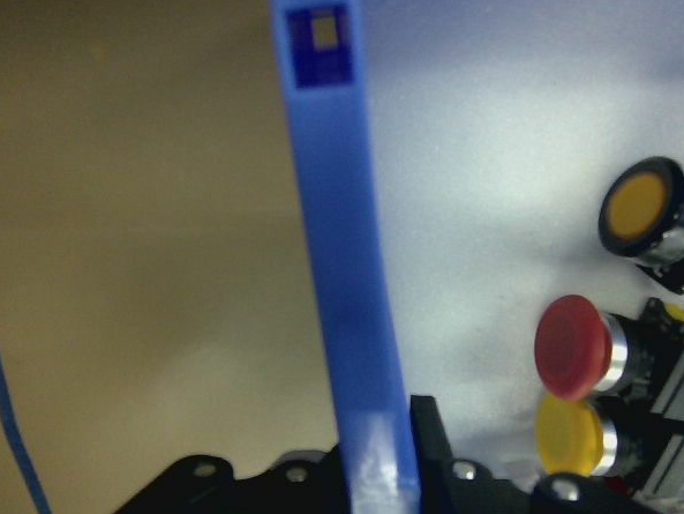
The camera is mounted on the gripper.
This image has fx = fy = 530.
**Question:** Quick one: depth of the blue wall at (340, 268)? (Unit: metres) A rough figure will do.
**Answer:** Around 0.10 metres.

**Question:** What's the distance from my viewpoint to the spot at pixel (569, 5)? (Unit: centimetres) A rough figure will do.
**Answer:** I'd estimate 22 centimetres.

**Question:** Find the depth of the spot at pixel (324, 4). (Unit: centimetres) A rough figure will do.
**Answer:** About 8 centimetres from the camera.

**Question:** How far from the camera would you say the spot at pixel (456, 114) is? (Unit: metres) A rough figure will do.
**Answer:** About 0.24 metres from the camera.

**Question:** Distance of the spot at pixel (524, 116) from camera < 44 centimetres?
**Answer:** Yes.

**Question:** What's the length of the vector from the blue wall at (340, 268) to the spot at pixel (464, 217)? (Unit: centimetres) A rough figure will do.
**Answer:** approx 17 centimetres

